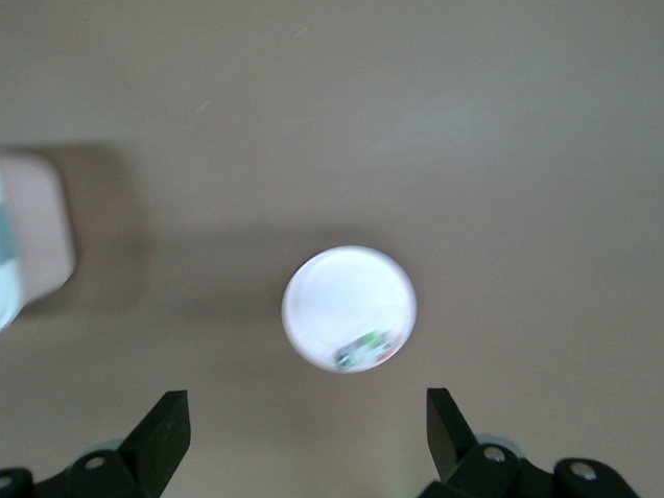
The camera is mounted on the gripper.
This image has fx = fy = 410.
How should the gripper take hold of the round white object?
Grip it gently by opposite edges.
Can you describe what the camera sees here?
A round white object, like a plate or lid, sits on a plain greyish-beige surface, with a small patch of green and other colours near its lower edge. A pale, rounded object with a blue-green part is partly in view at the left. Two black gripper fingers reach in from the bottom of the picture.
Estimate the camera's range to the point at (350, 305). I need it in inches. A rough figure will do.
About 23 inches from the camera.
